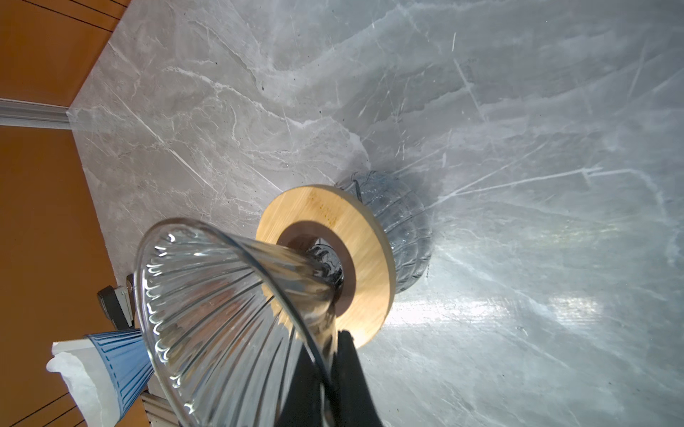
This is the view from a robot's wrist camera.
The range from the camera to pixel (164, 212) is 438 mm.
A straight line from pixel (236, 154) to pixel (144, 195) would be 281 mm long.
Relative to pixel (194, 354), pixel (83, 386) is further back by 152 mm.
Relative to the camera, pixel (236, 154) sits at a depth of 323 mm.
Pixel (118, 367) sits 247 mm from the camera.
